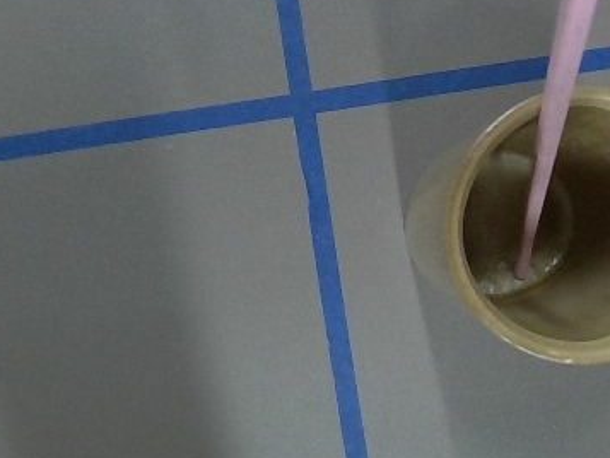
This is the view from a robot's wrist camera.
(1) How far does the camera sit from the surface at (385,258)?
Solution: About 35.6 centimeters.
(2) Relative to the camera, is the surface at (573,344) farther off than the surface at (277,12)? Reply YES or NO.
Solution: NO.
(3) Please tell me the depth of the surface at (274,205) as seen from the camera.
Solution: About 35.7 centimeters.
